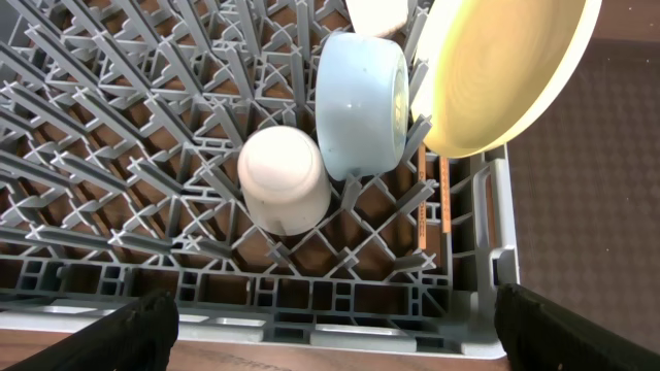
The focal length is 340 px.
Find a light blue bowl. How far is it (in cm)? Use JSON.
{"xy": [363, 71], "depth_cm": 22.3}
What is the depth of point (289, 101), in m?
0.35
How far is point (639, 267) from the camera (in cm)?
32.3
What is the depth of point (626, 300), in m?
0.31
